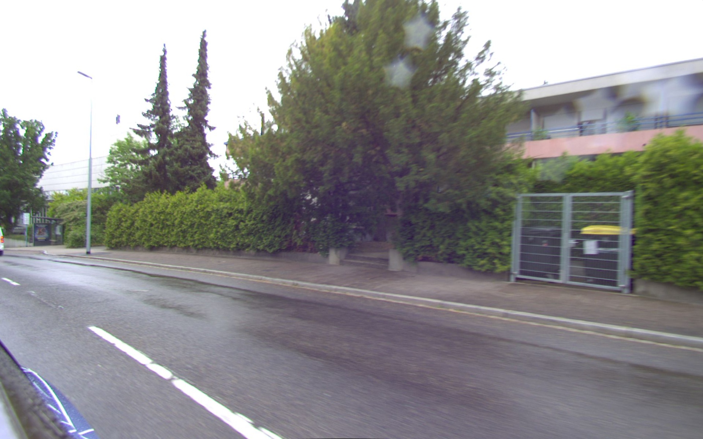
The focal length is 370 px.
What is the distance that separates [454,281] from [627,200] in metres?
4.46

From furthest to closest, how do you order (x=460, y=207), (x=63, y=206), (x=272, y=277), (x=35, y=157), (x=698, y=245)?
(x=35, y=157)
(x=63, y=206)
(x=272, y=277)
(x=460, y=207)
(x=698, y=245)

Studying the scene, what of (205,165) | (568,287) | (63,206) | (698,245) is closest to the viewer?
(698,245)

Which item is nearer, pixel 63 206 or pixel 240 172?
pixel 240 172

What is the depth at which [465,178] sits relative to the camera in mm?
8561

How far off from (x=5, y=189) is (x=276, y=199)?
46712 mm

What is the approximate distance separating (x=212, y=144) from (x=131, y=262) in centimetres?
1179

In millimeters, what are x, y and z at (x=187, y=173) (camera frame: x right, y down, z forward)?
(-10483, -2886, 24134)

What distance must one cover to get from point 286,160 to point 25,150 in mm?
51310

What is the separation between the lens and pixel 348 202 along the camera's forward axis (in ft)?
41.1

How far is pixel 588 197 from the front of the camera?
9.16 meters

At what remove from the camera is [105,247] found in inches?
981

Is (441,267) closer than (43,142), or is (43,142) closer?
(441,267)

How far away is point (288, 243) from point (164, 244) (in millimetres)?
9960

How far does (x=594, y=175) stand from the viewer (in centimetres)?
910

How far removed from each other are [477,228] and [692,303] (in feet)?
13.5

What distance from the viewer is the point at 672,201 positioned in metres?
6.88

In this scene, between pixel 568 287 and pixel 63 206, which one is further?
pixel 63 206

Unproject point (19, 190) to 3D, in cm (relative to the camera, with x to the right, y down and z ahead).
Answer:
(-3804, -316, 4260)

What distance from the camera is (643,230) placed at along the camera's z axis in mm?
7515

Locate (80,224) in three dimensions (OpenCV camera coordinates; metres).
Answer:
(-22.71, 0.49, 31.16)

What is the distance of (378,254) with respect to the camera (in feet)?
42.6

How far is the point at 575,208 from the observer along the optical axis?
9366 mm
